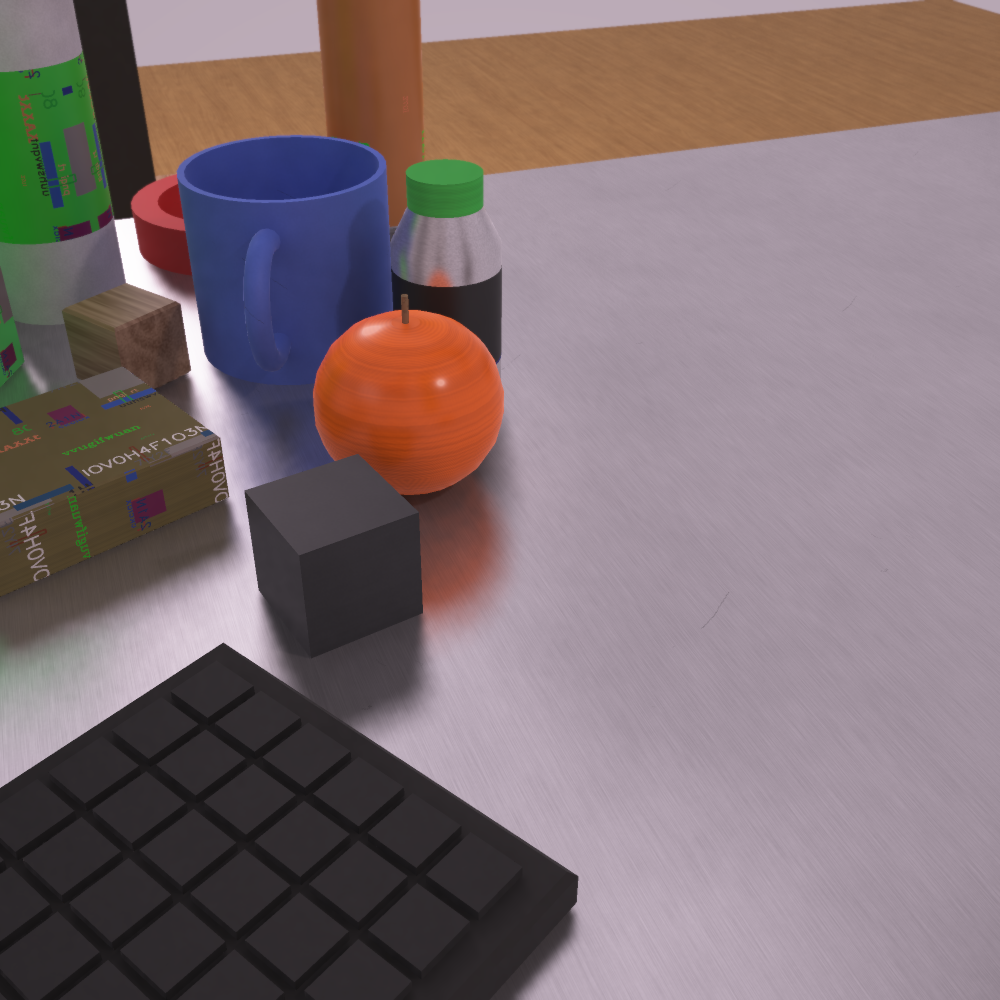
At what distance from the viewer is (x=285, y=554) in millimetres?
341

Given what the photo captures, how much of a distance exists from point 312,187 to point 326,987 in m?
0.383

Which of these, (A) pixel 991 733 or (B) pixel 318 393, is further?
(B) pixel 318 393

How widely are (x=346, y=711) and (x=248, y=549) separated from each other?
0.291ft

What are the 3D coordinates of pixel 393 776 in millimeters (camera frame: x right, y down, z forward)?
(-27, 71, 295)

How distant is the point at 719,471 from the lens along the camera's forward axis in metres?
0.441

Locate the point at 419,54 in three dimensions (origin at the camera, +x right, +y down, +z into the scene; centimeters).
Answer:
(-4.2, -23.3, 60.1)

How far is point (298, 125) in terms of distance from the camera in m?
3.992

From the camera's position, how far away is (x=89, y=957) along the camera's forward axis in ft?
0.815

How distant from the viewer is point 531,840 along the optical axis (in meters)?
0.296

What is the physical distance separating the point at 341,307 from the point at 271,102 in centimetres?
406.2

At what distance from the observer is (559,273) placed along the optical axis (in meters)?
0.596

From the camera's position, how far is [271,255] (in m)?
0.442

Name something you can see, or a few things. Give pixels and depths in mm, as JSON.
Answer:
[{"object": "mug", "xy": [300, 243], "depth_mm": 461}, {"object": "block", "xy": [336, 553], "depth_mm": 337}]

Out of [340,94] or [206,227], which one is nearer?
[206,227]

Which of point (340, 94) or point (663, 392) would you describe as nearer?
point (663, 392)

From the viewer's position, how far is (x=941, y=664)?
0.352m

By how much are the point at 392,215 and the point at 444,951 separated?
460 mm
